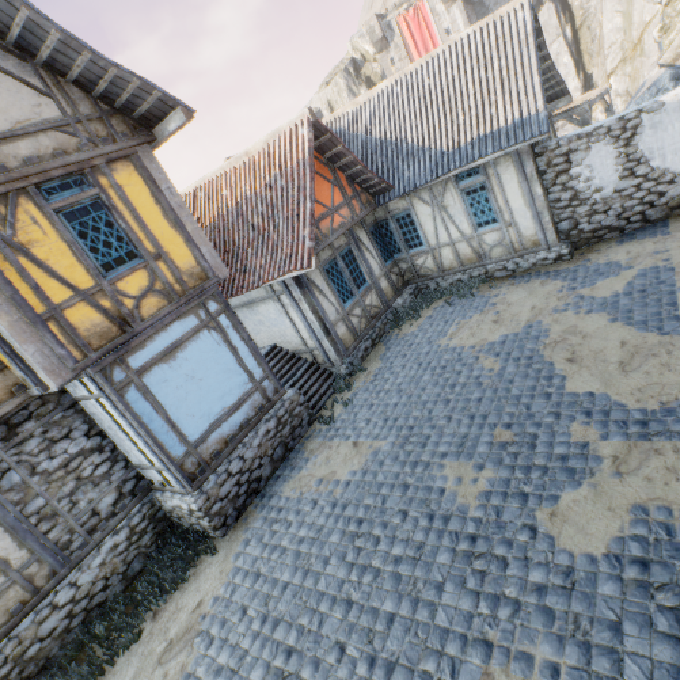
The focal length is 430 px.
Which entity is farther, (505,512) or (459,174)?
(459,174)

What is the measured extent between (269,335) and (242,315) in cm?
99

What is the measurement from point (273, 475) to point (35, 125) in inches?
304

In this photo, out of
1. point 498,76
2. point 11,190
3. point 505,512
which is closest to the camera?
point 505,512

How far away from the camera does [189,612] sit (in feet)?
24.4

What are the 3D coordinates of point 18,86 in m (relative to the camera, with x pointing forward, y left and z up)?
(7.44, 5.22, 4.16)

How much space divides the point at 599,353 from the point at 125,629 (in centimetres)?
951

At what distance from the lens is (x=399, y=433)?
866cm

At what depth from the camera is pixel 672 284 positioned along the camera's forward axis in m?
8.30

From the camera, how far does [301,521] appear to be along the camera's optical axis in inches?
311

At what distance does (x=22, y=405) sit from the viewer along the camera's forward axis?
7760 millimetres

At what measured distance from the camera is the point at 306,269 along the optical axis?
9921 millimetres

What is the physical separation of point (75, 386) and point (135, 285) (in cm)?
213

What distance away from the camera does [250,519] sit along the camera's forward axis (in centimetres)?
874

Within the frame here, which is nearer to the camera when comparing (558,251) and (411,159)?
(558,251)

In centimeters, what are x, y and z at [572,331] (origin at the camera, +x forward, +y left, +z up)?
(865, -483, 17)

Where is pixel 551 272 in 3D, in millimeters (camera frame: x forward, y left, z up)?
(11361, -5787, 1852)

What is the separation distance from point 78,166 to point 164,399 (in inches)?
173

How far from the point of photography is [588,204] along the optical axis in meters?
11.1

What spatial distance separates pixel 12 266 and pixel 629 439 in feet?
31.3

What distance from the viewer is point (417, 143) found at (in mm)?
12454

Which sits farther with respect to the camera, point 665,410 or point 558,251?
point 558,251

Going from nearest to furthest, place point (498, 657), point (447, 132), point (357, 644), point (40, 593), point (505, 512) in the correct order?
point (498, 657), point (357, 644), point (505, 512), point (40, 593), point (447, 132)
